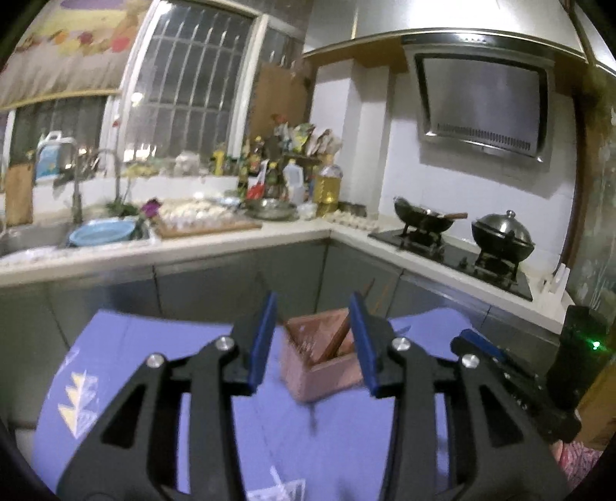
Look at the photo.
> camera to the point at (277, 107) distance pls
The point at (277, 107) has a depth from the camera of 1.35 meters.
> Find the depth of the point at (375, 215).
The estimated depth of the point at (375, 215) from the camera is 1.43 meters.
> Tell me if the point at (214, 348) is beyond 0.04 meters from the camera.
Yes.
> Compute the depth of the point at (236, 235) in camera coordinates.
The distance from the camera to the point at (236, 235) is 0.80 meters.
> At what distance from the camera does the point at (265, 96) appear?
The estimated depth of the point at (265, 96) from the camera is 1.27 meters.
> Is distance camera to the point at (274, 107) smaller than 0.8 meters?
No.
